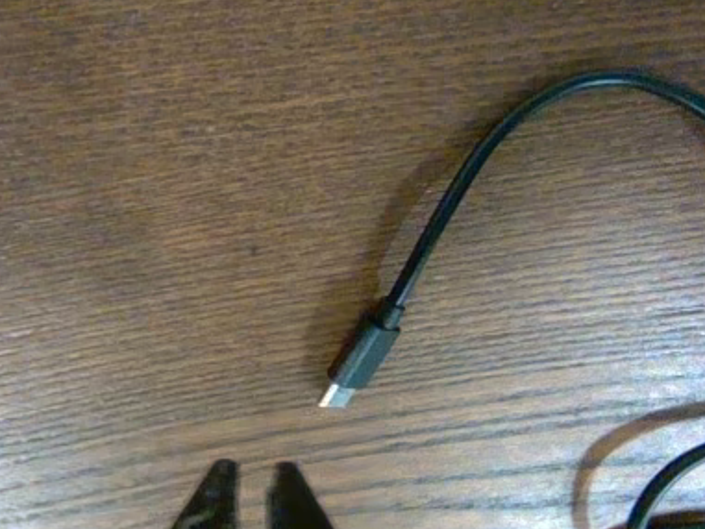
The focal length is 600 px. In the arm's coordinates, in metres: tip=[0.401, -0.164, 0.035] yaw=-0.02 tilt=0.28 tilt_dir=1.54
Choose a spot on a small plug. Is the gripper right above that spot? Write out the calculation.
Small plug: pixel (363, 354)
Where the gripper would land: (264, 396)
Gap right in the picture ≈ 0.022 m
Gap up in the picture ≈ 0.011 m
Picture right, in the arm's axes = (cos(yaw), sin(yaw)) = (cos(-0.02), sin(-0.02)) = (1.000, -0.020)
Picture up, in the arm's axes = (-sin(yaw), cos(yaw)) = (0.020, 1.000)
Move = gap right * picture right + gap up * picture up = 0.022 * (1.000, -0.020) + 0.011 * (0.020, 1.000) = (0.022, 0.011) m
Target = tip + move = (0.401, -0.164) + (0.022, 0.011) = (0.423, -0.153) m
Distance to move = sqrt(0.022^2 + 0.011^2) = 0.025 m
Lined up (within 0.02 m)? 0.025 >= 0.02, so no
